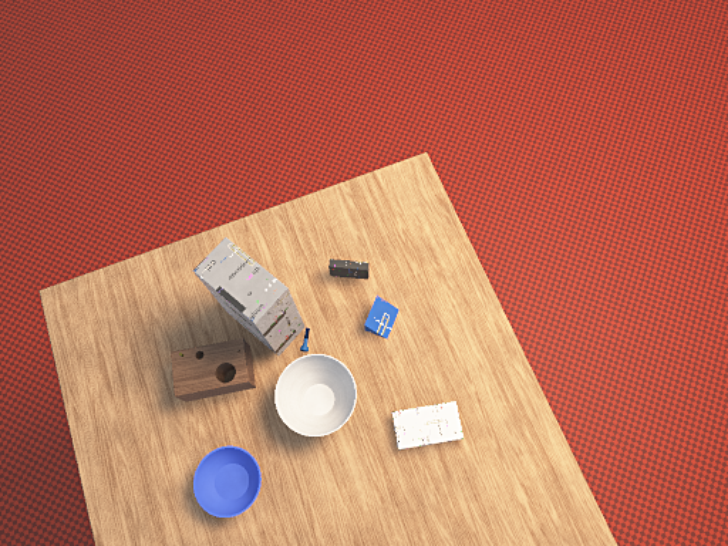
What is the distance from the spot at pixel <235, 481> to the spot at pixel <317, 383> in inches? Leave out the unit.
8.4
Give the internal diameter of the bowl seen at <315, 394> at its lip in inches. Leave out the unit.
5.2
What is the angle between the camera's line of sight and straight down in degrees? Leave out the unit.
20
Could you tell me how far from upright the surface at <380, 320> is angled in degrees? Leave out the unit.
50
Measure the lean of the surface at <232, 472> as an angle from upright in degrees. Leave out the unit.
89
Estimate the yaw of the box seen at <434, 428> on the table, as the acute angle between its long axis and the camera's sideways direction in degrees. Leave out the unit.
9
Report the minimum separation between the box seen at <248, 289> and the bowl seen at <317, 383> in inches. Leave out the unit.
1.5
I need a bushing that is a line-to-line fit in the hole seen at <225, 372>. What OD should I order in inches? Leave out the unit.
1.4
